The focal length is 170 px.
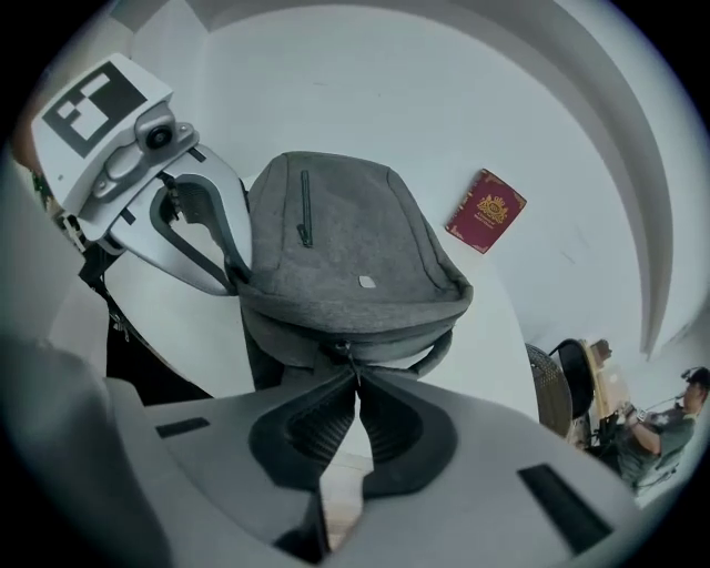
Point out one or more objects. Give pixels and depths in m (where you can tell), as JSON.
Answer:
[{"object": "slider", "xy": [346, 345]}, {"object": "red booklet", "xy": [484, 211], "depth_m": 0.410}]

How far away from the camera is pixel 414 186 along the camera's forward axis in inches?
18.58

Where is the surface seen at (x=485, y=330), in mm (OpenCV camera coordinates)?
(249, 84, 273)

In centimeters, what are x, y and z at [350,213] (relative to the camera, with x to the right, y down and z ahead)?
(-1.1, -11.5, 25.1)

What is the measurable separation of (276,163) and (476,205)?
0.535 metres

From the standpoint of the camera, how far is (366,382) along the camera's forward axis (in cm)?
9.2

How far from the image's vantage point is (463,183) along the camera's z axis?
1.369 ft

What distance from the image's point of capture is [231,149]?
473 millimetres

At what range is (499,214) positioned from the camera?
1.286 ft

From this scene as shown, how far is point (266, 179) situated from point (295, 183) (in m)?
0.057

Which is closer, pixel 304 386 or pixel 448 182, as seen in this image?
pixel 304 386

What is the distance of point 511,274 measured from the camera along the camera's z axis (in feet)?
1.851

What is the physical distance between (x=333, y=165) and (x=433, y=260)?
25.3 cm

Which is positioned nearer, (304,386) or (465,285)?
(304,386)

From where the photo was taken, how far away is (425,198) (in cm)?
48.5

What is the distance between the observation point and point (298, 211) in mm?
214

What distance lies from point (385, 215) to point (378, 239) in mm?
54

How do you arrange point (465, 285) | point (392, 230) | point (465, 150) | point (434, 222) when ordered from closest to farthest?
point (465, 285), point (392, 230), point (465, 150), point (434, 222)
